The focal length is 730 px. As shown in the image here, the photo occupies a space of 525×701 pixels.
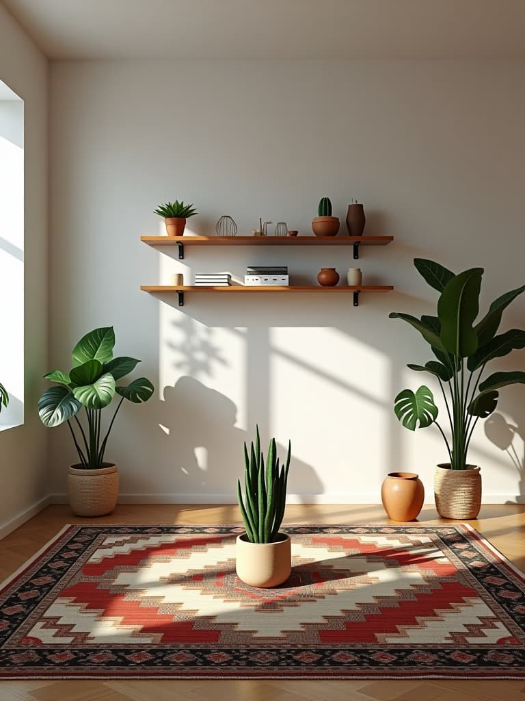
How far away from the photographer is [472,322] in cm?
453

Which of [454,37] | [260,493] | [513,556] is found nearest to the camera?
[260,493]

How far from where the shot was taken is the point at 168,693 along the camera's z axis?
2.34m

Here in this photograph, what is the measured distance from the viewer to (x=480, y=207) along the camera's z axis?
16.8ft

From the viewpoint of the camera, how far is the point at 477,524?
4.52m

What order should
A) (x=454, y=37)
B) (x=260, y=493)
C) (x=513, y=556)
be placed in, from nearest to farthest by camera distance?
(x=260, y=493)
(x=513, y=556)
(x=454, y=37)

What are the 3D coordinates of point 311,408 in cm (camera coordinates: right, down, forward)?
(35, 41, 512)

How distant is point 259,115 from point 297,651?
3.69 metres

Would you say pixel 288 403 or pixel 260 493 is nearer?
pixel 260 493

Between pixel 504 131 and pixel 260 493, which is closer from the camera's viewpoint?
pixel 260 493

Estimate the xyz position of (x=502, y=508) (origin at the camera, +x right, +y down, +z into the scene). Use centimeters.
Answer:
(163, 108, 493)

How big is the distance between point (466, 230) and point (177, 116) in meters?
2.19

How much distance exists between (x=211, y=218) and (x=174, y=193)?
1.04ft

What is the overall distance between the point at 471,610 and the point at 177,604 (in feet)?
4.07

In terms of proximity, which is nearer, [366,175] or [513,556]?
[513,556]

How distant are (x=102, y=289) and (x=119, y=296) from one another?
5.4 inches

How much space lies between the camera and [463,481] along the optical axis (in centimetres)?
459

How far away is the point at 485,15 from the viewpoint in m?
4.36

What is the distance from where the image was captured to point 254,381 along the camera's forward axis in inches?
202

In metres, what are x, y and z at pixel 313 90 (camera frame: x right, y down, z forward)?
(0.36, -1.83, 5.11)

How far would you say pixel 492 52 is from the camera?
4.96 m

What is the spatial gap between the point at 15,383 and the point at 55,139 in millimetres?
1770

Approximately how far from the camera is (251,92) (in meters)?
5.11
